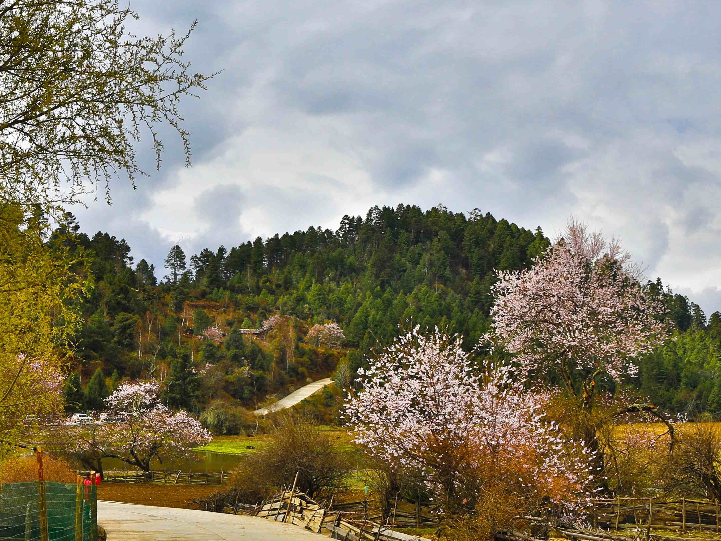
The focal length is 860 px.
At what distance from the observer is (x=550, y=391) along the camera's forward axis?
28.4 m

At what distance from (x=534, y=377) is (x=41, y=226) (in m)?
29.8

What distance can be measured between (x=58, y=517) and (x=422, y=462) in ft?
31.9

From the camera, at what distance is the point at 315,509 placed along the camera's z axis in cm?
2483

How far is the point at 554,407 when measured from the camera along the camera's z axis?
23.4 metres

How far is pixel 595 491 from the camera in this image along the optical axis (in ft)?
67.6

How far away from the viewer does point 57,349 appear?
14.4 meters

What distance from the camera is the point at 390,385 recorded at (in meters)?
26.2

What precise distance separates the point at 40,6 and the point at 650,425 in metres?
25.3

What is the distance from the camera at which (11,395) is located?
1325cm

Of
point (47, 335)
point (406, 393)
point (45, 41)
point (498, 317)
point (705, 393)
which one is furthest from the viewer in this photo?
point (705, 393)

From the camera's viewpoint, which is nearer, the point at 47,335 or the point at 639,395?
the point at 47,335

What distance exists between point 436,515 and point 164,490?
25097 mm

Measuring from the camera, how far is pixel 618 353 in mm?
34219

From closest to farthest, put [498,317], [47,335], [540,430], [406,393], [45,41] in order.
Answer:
[45,41], [47,335], [540,430], [406,393], [498,317]

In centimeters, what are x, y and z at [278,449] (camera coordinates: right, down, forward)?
(-288, 622, 2975)

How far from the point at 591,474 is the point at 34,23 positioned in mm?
17461

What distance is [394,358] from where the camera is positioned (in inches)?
1139

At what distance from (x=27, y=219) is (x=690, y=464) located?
58.3ft

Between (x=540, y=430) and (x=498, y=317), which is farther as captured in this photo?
(x=498, y=317)

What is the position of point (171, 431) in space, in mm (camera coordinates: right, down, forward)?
(-11304, 9613, 50685)

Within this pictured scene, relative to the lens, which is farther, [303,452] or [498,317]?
[498,317]

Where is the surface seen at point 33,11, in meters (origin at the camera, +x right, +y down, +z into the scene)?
(-2.63, -2.08, 6.75)
